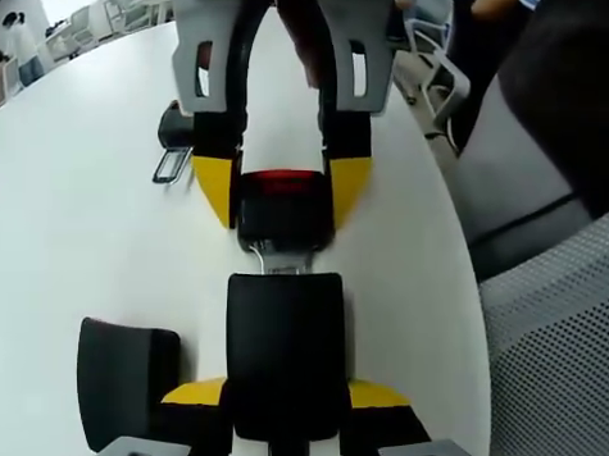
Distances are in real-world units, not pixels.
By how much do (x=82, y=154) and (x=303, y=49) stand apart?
0.725ft

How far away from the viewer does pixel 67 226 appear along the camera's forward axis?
0.500 feet

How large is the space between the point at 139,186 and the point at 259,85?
0.507 feet

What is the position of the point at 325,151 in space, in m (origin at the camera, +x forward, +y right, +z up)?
(0.138, 0.011, 0.040)

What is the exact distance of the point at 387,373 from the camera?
12.5cm

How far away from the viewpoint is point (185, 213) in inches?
6.48

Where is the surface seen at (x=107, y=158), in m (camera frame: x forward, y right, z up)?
(0.188, -0.171, 0.066)

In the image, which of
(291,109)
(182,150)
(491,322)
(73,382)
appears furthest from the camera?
(291,109)

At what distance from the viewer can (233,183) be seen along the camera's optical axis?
5.72 inches

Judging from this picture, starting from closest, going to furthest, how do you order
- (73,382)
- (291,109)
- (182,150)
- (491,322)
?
(73,382)
(491,322)
(182,150)
(291,109)

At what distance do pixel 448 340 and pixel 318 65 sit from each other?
17.0 cm

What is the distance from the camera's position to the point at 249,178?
0.495ft

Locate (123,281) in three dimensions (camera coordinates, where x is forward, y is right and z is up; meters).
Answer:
(0.138, -0.110, -0.031)

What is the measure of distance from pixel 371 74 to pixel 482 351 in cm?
17.1

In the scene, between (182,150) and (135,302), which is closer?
(135,302)

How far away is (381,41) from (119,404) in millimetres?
205

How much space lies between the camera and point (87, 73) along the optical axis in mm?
293

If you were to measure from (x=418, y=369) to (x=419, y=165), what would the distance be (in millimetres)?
151

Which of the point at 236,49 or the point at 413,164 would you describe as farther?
the point at 413,164

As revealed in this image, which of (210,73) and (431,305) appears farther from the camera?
(431,305)

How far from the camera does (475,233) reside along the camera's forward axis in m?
0.208

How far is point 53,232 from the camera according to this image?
149mm

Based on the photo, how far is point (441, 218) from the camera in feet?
0.585
